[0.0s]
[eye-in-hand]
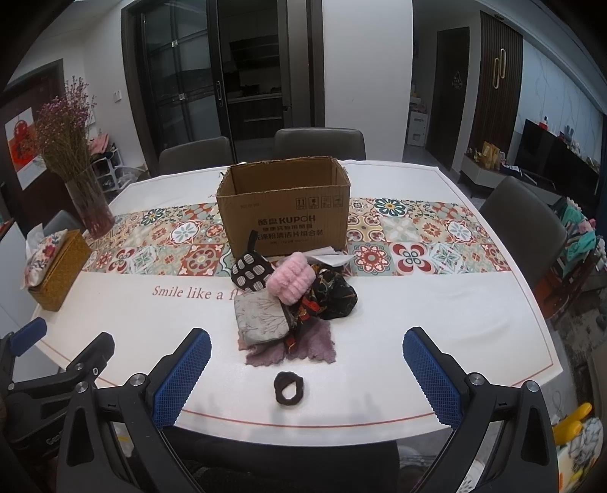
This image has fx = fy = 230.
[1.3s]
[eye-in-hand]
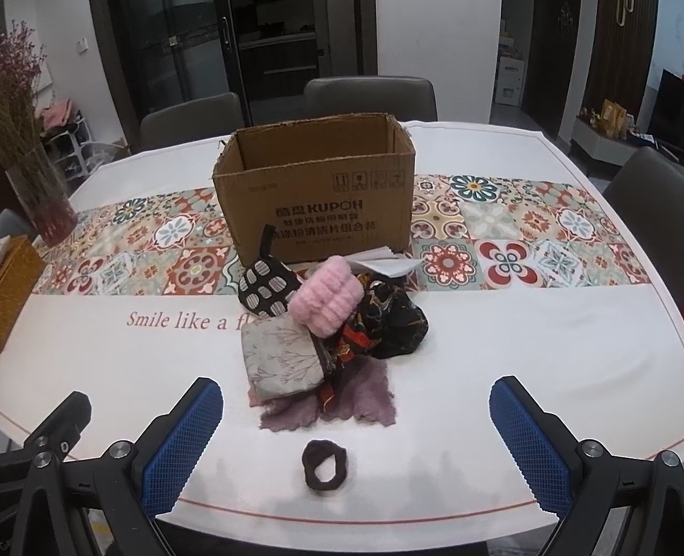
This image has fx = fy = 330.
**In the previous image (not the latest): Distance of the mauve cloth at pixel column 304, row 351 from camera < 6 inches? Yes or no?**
No.

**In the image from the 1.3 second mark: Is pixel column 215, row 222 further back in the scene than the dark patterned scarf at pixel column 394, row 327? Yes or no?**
Yes.

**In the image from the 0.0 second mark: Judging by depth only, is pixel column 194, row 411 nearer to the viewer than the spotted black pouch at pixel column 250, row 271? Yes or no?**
Yes.

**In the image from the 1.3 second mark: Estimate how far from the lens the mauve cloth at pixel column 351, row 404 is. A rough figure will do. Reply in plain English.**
About 12 inches from the camera.

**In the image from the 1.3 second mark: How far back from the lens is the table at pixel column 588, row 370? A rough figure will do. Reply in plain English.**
Maybe 12 inches.

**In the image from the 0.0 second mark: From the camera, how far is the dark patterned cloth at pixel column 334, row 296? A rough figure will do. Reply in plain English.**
About 14 inches from the camera.

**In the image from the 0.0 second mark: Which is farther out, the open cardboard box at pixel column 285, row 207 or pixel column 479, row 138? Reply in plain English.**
Farther: pixel column 479, row 138

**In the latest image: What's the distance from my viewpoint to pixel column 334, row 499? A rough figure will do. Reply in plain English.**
Depth: 10 inches.

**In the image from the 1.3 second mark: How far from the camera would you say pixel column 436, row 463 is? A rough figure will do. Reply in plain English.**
I'd say 10 inches.

